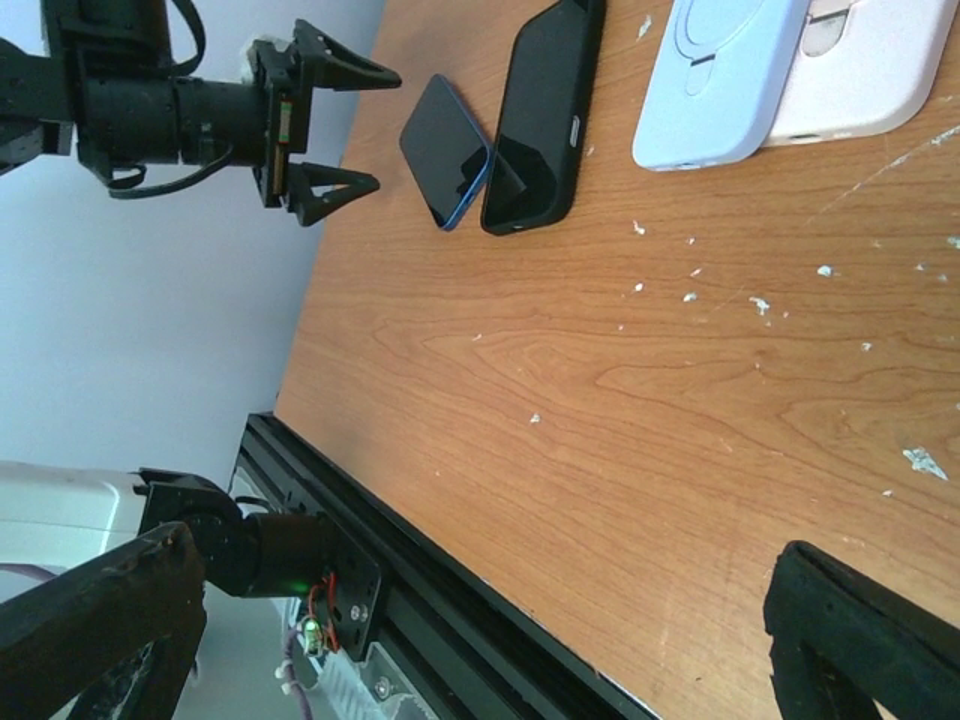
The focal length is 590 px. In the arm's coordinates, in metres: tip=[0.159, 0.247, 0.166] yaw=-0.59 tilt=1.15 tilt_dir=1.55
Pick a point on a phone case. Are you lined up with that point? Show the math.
Phone case: at (728, 51)
Where the gripper would land, going straight down: (872, 575)
Error right in the picture: about 0.003 m
Error up in the picture: about 0.211 m
Picture right, in the arm's axes = (cos(yaw), sin(yaw)) = (cos(-0.59), sin(-0.59)) = (0.831, -0.556)
Picture up, in the arm's axes = (-sin(yaw), cos(yaw)) = (0.556, 0.831)
Move = error right * picture right + error up * picture up = 0.003 * (0.831, -0.556) + 0.211 * (0.556, 0.831) = (0.120, 0.174) m
Target = tip + move = (0.159, 0.247) + (0.120, 0.174) = (0.279, 0.421) m
Distance to move = sqrt(0.120^2 + 0.174^2) = 0.211 m
Lined up (within 0.02 m)? 0.211 >= 0.02, so no
